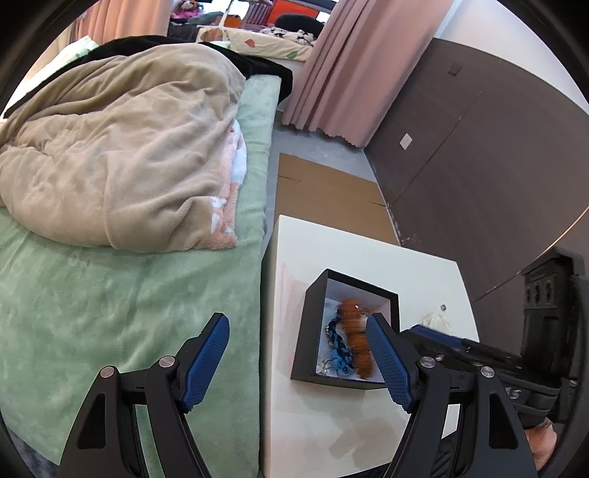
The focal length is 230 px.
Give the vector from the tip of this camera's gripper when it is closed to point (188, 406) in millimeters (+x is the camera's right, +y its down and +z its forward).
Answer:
(-37, 17, -72)

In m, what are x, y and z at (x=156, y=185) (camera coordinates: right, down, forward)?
(-0.169, -0.085, 0.226)

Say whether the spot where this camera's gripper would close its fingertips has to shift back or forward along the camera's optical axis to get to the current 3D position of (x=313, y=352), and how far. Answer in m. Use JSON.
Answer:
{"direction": "forward", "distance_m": 0.063}

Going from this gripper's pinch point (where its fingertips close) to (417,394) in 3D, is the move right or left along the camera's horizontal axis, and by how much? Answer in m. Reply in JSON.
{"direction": "right", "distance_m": 0.042}

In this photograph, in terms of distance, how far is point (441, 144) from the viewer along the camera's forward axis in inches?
34.83

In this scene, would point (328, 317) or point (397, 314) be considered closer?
point (397, 314)

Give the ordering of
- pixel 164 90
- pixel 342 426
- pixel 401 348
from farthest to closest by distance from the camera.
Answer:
pixel 164 90 > pixel 342 426 > pixel 401 348

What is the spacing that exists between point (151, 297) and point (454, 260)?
39.66 inches

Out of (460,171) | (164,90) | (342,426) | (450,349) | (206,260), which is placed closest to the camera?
(450,349)

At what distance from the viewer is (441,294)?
381 mm

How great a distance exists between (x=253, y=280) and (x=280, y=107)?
1.475m

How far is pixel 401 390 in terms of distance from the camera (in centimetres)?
6.6

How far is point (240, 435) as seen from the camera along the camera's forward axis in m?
0.173

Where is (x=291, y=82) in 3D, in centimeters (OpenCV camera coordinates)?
(-3.1, -93.9, 96.5)

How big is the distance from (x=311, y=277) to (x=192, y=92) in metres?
0.438

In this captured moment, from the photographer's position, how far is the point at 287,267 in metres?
0.299

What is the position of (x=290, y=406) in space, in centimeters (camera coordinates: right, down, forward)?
(-0.7, 16.0, 20.2)

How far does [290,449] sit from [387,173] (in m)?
1.509

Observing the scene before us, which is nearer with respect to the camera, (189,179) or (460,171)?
(189,179)

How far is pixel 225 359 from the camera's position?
214 millimetres

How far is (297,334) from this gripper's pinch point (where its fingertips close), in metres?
0.136

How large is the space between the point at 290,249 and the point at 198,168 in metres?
0.185

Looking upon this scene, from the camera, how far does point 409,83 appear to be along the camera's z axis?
1.105m

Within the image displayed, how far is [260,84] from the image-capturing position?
0.731 meters

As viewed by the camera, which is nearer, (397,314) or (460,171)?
(397,314)

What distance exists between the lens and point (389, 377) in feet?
0.259

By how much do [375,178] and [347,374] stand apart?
1488mm
